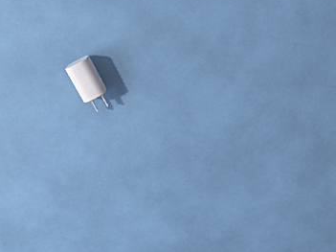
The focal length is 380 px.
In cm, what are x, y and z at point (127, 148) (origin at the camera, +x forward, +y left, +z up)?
(44.8, 4.9, -2.6)

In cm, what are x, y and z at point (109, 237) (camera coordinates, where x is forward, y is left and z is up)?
(48.7, 7.7, -14.5)

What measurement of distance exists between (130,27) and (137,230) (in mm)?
255

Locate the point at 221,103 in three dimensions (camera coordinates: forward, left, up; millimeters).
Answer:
(446, -61, 25)

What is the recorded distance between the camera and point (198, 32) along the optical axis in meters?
0.414

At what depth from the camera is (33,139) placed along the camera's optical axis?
428 mm

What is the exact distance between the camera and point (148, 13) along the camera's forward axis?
40.0 cm

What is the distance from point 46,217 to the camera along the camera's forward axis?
1.524 ft

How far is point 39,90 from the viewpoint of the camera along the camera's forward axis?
410 mm

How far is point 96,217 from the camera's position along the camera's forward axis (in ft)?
1.556

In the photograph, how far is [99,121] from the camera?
1.417ft

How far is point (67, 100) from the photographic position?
41.9 cm

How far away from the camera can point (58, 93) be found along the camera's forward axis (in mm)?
414
